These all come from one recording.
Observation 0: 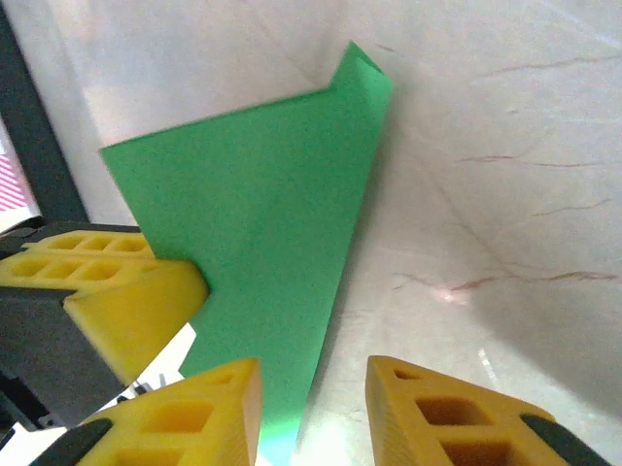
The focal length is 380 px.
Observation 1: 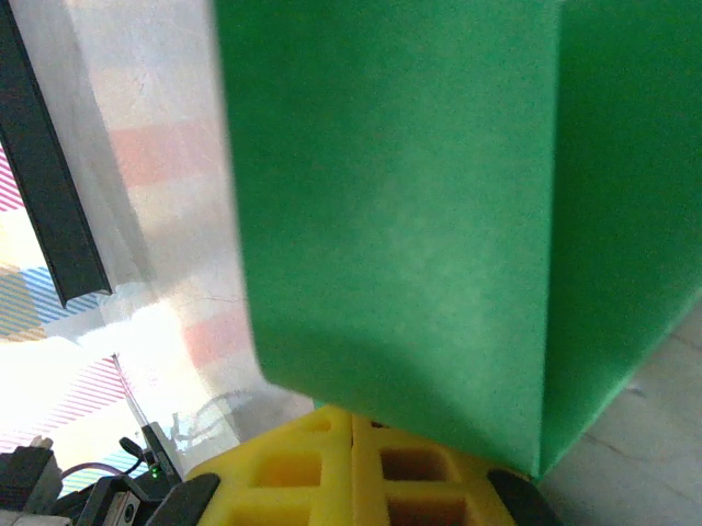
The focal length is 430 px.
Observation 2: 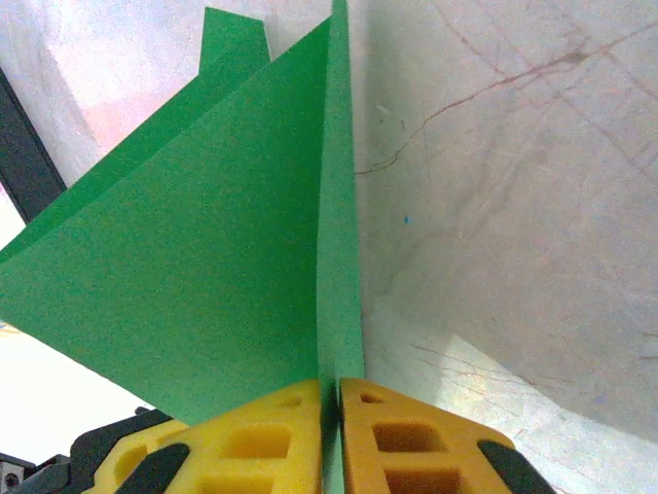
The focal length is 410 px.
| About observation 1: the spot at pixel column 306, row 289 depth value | 3.1 in |
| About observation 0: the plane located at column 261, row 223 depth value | 4.5 in |
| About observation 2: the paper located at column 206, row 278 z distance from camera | 3.7 in |
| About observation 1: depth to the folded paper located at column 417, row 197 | 2.2 in |
